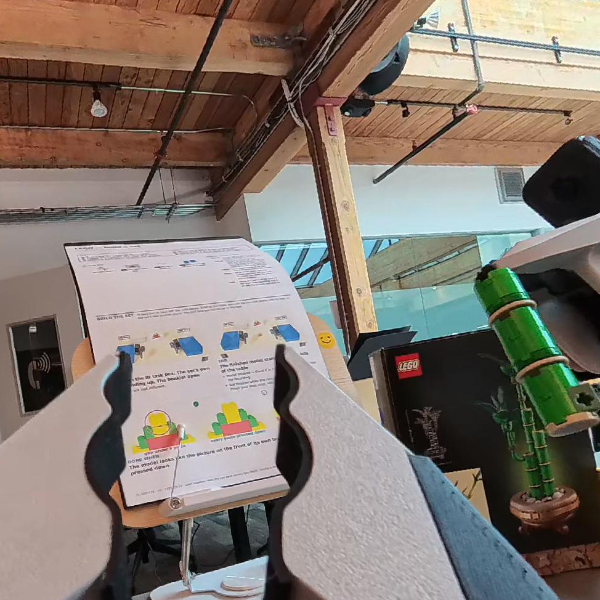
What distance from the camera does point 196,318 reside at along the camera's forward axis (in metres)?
0.613

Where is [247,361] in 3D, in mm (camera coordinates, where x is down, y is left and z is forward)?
(81, 72, 604)

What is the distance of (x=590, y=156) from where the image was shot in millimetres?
355

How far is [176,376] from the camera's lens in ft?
1.819

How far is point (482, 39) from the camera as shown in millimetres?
4714

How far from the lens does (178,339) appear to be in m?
0.584

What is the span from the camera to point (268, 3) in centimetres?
367.1

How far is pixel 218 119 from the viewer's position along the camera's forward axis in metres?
4.750

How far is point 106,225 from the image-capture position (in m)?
4.703

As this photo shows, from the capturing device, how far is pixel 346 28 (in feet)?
11.400
